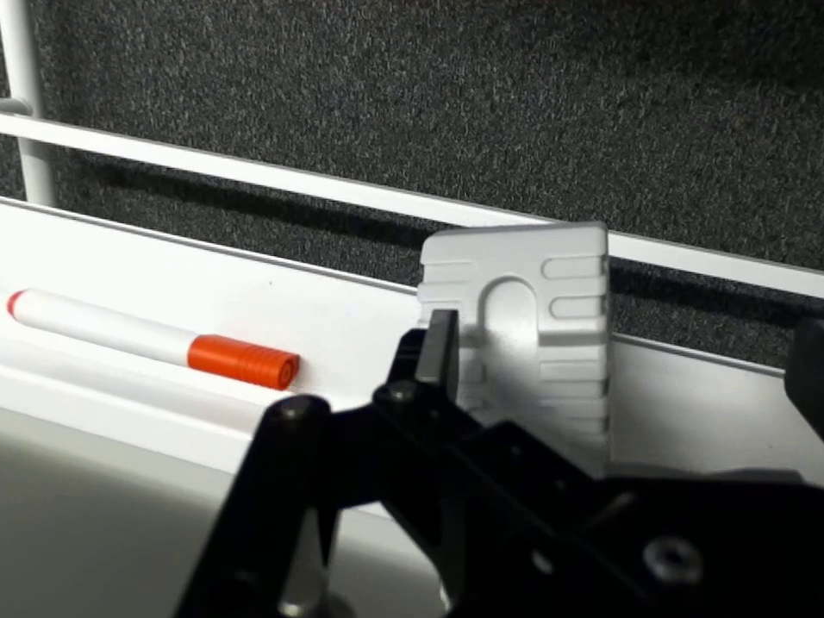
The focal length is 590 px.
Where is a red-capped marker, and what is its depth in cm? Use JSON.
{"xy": [108, 328], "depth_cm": 26.1}
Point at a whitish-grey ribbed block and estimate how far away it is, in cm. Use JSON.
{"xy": [509, 310], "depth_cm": 16.6}
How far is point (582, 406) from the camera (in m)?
0.161
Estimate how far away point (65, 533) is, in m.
0.546
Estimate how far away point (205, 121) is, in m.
0.948
